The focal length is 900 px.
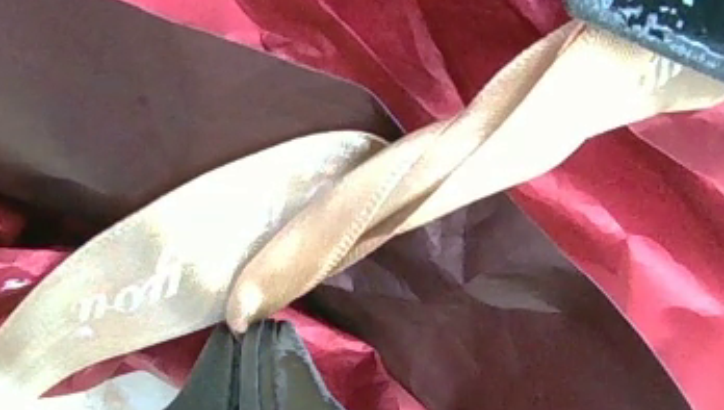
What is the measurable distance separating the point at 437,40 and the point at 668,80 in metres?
0.035

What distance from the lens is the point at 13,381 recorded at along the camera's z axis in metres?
0.125

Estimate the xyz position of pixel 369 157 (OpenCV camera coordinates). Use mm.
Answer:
(1, -7, 134)

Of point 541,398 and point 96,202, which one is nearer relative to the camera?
point 96,202

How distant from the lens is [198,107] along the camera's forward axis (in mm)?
129

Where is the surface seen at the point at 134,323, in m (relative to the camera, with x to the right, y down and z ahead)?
(-0.034, 0.018, 0.130)

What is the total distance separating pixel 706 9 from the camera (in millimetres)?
121

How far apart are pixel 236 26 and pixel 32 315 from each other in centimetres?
5.4

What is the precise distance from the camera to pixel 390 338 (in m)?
0.153

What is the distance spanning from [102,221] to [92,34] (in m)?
0.028

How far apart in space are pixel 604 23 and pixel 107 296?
79 millimetres

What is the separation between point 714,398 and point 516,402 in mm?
51

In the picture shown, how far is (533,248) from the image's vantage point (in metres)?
0.151

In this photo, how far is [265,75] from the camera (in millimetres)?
131

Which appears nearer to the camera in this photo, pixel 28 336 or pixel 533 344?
pixel 28 336

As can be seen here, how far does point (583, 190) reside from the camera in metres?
0.177

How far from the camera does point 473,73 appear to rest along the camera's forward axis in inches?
5.81

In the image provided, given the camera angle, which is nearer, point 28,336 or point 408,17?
point 28,336

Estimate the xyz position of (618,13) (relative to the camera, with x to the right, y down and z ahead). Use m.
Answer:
(0.034, -0.025, 0.125)

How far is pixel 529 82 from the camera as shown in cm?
13.1
